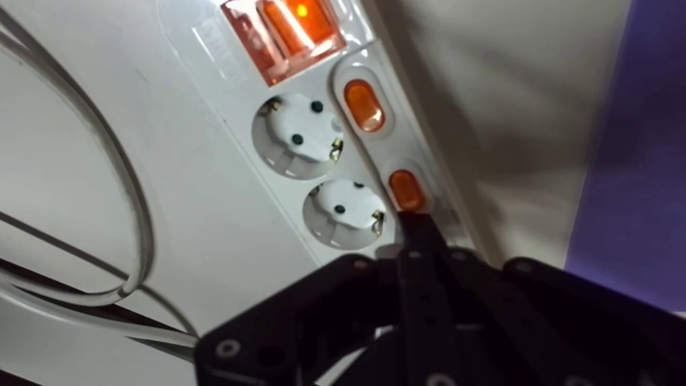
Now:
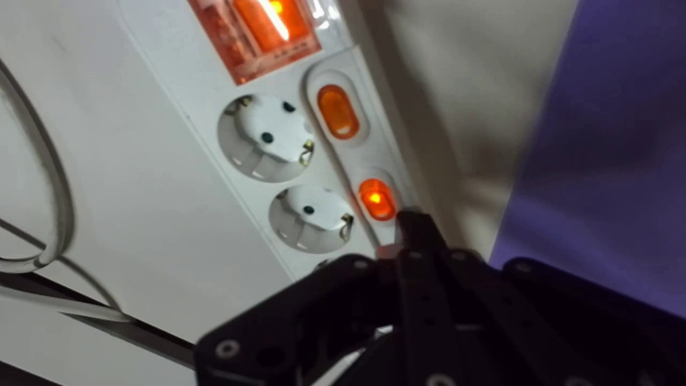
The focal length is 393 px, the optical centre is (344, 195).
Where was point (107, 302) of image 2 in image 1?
[185, 329]
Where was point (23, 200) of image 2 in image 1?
[107, 231]
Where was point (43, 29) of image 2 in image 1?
[127, 63]
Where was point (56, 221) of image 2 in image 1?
[138, 247]
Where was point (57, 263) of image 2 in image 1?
[138, 292]
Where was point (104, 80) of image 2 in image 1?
[181, 103]
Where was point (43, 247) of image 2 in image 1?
[125, 278]
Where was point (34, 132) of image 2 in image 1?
[119, 162]
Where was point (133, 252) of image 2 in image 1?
[209, 272]
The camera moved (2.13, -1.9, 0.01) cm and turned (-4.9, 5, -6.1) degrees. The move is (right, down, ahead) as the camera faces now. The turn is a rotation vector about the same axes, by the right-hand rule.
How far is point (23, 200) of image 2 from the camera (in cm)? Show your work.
Same point in image 1: (107, 231)
Lens distortion: small
With the camera's turn undone = (107, 231) rotated by (4.9, -5, 6.1) degrees = (57, 170)
Shift in x = 57 - 23 = 34 px
Pixels from centre = 57 - 344 = -287 px
Depth = (focal length * move right - pixels from centre * move ahead) / shift = (393 * 2.13 - (-287) * 0.01) / 34 = (837.09 - (-2.87)) / 34 = 839.96 / 34 = 24.7 cm
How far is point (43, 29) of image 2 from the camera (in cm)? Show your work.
Same point in image 1: (127, 63)
Lens distortion: small
With the camera's turn undone = (127, 63) rotated by (4.9, -5, 6.1) degrees = (90, -11)
Shift in x = 90 - 43 = 47 px
Pixels from centre = 90 - 344 = -254 px
Depth = (focal length * move right - pixels from centre * move ahead) / shift = (393 * 2.13 - (-254) * 0.01) / 47 = (837.09 - (-2.54)) / 47 = 839.63 / 47 = 17.9 cm
